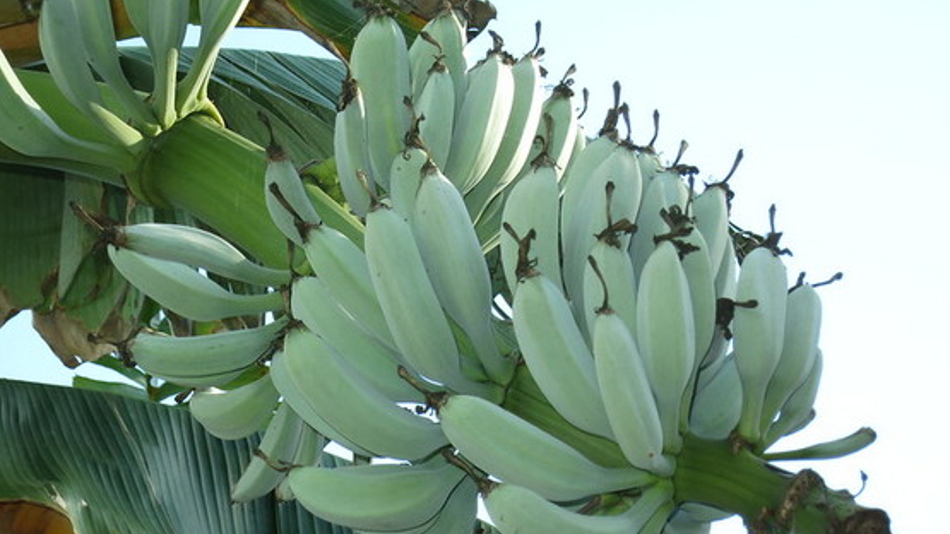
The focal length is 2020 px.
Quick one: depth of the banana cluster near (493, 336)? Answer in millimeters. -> 1266 millimeters
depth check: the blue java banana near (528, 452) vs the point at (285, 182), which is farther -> the point at (285, 182)
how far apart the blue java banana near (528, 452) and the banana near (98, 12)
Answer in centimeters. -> 49.9 centimeters
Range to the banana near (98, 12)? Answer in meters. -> 1.447 meters
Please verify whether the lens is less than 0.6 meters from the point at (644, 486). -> no
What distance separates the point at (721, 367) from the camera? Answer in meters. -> 1.282 meters
